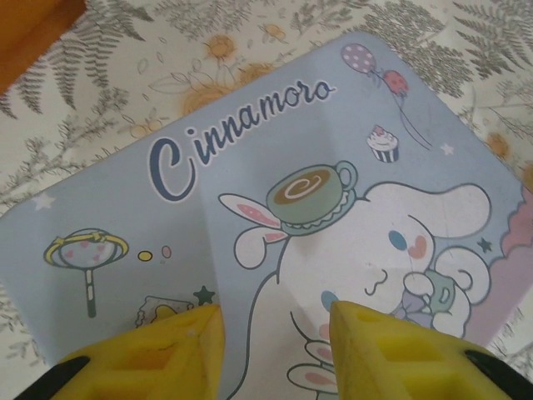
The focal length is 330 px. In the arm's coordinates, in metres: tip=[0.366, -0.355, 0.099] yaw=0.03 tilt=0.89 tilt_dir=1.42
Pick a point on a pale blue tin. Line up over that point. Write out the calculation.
Pale blue tin: at (100, 200)
Where the gripper would land: (267, 322)
Gap right in the image ≈ -0.057 m
Gap up in the image ≈ 0.040 m
Image right, in the arm's axes = (cos(yaw), sin(yaw)) = (cos(0.03), sin(0.03)) = (1.000, 0.030)
Image up, in the arm's axes = (-sin(yaw), cos(yaw)) = (-0.030, 1.000)
Move = gap right * image right + gap up * image up = -0.057 * (1.000, 0.030) + 0.040 * (-0.030, 1.000) = (-0.058, 0.038) m
New position = tip + move = (0.366, -0.355) + (-0.058, 0.038) = (0.308, -0.317) m
Length of the move = sqrt((-0.058)^2 + 0.038^2) = 0.069 m
Lined up to begin with (within 0.02 m)? 0.069 >= 0.02, so no
